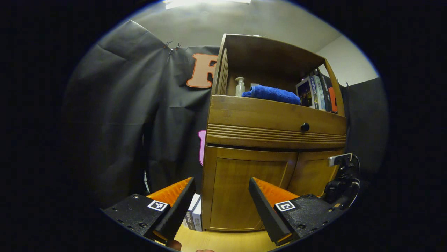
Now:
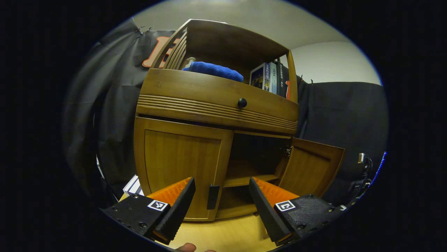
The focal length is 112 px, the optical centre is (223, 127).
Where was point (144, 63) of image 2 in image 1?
[189, 83]
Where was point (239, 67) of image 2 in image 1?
[282, 81]
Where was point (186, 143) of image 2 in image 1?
[257, 167]
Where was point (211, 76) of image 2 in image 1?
[274, 102]
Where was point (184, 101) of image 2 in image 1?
[255, 129]
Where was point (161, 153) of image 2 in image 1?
[232, 177]
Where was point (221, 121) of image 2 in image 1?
[289, 146]
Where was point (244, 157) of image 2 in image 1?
hidden
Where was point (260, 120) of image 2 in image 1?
[318, 141]
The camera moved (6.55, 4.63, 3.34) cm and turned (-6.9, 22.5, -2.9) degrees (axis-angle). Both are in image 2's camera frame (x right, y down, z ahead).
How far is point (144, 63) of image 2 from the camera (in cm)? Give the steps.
Same point in image 1: (189, 83)
Lens distortion: too large to triangulate
Estimated depth ≈ 47.2 cm
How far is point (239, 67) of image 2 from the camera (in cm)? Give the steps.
Same point in image 1: (282, 81)
Lens distortion: too large to triangulate
Estimated depth ≈ 67.8 cm
